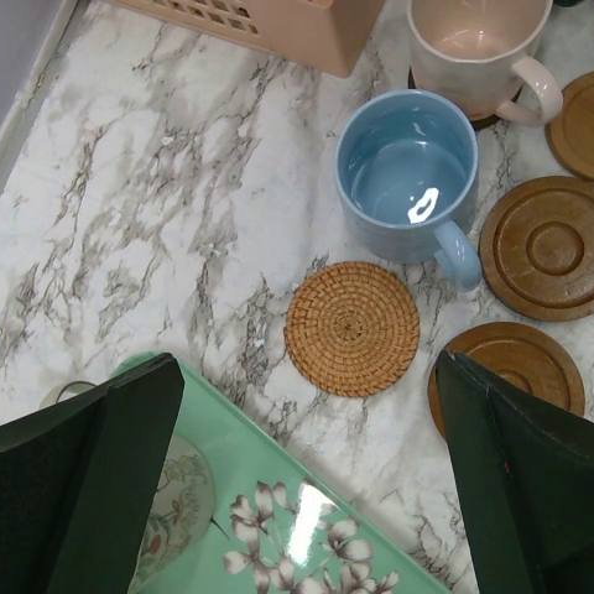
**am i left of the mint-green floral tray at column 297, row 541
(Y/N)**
N

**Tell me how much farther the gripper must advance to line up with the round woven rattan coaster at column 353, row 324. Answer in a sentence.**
The round woven rattan coaster at column 353, row 324 lies ahead of the gripper tips, along the gripper axis, by 0.151 metres.

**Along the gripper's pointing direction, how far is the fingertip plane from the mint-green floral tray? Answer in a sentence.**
The gripper's remaining advance to be level with the mint-green floral tray is 0.017 metres.

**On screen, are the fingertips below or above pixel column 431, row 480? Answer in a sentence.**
In the photo, the fingertips are above pixel column 431, row 480.

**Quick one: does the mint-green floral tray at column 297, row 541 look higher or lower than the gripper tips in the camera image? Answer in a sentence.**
The mint-green floral tray at column 297, row 541 is lower in the camera image.

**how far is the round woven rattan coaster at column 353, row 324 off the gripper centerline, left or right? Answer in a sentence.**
The lateral offset of the round woven rattan coaster at column 353, row 324 from the gripper fingertips is 0.026 metres to the right.

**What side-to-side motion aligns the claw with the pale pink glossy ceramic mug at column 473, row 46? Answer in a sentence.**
The left/right displacement of the pale pink glossy ceramic mug at column 473, row 46 relative to the tool tip is 0.124 metres to the right.

